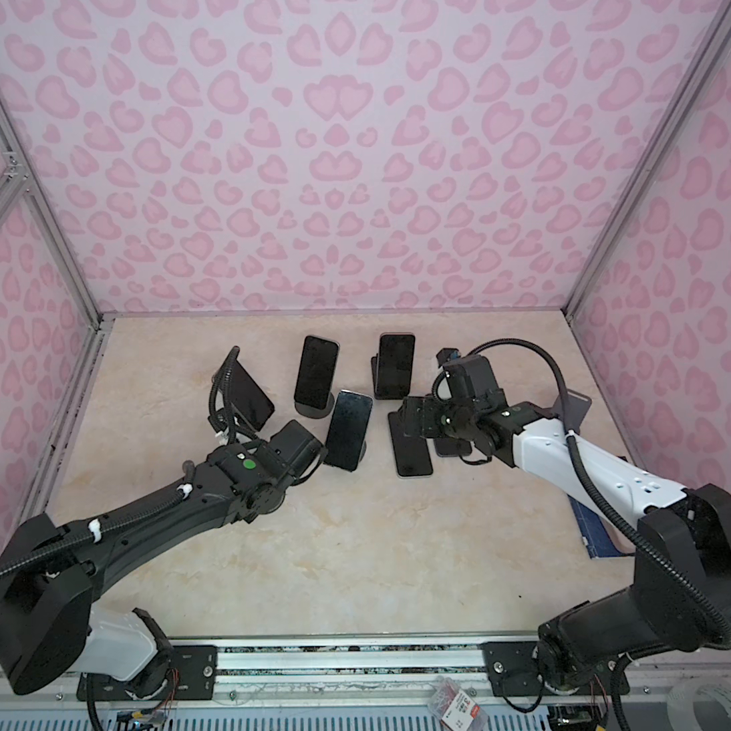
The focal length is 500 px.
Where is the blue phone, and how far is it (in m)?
(407, 425), 0.819 m
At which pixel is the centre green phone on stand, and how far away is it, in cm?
(350, 418), 94.0 cm
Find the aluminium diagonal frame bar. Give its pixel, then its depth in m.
(13, 190), 0.883 m
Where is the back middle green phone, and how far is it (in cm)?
(318, 357), 96.8 cm
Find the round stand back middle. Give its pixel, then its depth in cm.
(309, 410), 104.4 cm
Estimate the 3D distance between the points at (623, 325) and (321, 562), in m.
0.822
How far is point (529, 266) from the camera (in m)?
1.174
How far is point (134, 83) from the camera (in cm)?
86.0
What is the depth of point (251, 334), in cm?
118.8
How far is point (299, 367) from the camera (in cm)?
98.5
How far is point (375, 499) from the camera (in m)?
0.927
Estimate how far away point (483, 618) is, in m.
0.803
